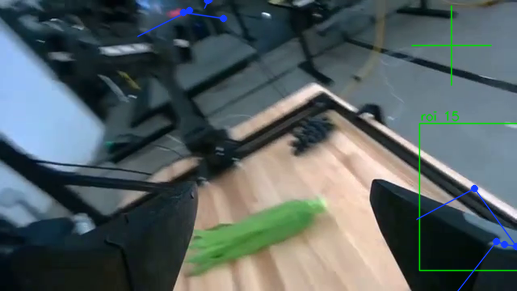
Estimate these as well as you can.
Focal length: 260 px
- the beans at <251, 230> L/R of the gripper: left
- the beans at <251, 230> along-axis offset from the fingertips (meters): 0.324
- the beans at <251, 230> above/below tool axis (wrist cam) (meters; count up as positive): -0.279
